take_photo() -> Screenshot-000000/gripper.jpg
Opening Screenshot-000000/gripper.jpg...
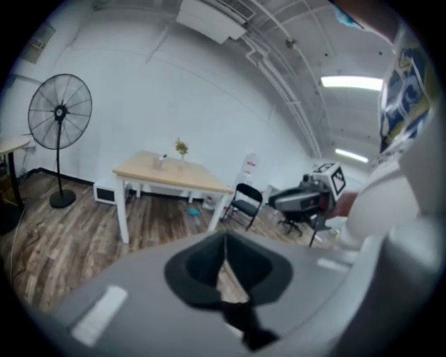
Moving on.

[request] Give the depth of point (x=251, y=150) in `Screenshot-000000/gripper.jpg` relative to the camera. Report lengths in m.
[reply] 2.24
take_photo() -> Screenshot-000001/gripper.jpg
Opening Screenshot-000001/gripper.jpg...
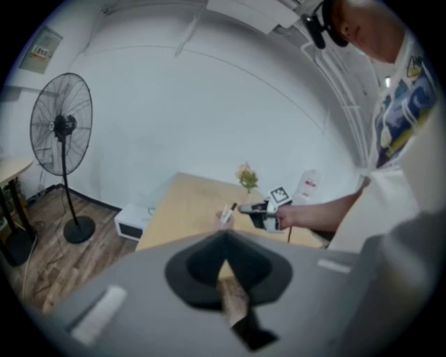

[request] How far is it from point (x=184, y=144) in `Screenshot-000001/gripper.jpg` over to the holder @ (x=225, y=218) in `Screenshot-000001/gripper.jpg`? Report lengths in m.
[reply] 0.89
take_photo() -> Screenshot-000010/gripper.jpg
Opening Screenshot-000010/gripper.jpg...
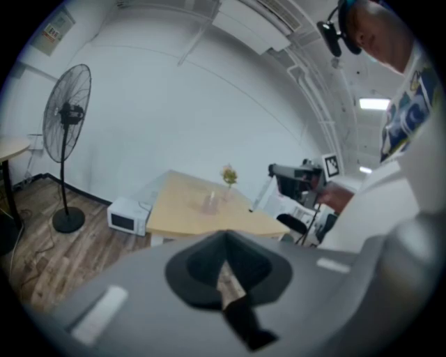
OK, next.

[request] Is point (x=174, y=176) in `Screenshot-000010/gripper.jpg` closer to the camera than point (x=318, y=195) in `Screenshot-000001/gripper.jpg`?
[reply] Yes
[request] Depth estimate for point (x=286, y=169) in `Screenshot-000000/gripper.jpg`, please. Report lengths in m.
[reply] 3.21
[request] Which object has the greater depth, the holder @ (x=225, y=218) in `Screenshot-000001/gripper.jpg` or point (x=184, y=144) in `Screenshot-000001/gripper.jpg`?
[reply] point (x=184, y=144) in `Screenshot-000001/gripper.jpg`
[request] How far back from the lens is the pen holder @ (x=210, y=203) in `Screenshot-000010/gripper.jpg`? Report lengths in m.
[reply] 0.56
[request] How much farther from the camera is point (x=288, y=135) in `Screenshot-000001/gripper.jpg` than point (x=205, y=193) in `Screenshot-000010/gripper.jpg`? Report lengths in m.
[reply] 0.38
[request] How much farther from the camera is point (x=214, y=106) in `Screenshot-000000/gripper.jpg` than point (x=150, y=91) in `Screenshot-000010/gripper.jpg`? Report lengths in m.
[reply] 0.71
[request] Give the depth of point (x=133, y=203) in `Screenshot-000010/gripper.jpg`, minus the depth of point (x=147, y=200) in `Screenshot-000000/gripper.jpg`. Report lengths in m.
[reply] -0.43
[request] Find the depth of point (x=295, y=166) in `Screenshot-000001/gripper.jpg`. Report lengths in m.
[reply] 1.47
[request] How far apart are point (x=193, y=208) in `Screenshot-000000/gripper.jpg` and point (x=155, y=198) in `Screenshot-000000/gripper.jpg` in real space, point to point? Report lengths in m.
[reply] 0.69
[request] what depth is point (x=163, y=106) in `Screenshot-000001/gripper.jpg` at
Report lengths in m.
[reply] 0.86
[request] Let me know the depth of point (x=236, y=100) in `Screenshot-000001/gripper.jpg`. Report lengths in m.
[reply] 1.00
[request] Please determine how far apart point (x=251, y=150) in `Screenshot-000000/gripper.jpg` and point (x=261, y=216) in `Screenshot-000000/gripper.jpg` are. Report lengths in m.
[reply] 1.49
